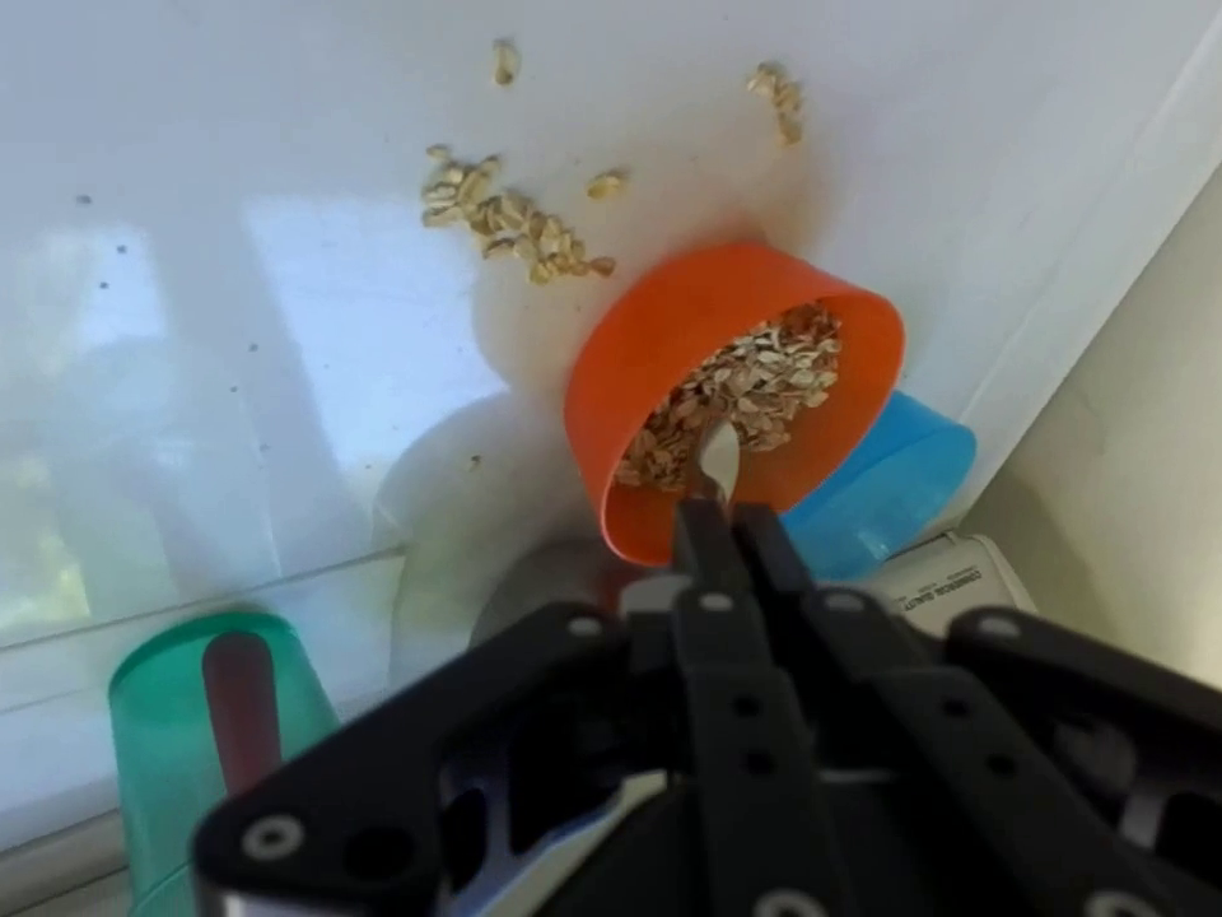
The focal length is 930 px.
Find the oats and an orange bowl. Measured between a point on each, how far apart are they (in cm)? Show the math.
Oats: at (768, 382), depth ~ 32.9 cm
Orange bowl: at (640, 338), depth ~ 27.9 cm
Difference across the image ~ 5.0 cm
Depth difference = 32.9 - 27.9 = 5.0 cm
Straight-line distance = sqrt(difference across the image**2 + depth difference**2) = sqrt(5.0**2 + 5.0**2) = 7.1 cm
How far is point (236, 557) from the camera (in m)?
0.297
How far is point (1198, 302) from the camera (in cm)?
52.8
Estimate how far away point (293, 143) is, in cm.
20.8
